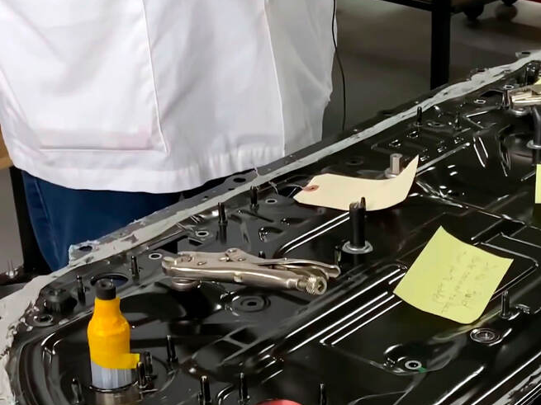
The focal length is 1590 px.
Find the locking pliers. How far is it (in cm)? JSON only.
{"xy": [251, 270], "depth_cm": 122.3}
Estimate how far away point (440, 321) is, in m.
1.214
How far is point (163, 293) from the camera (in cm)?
121.8
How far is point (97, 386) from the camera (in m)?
1.097
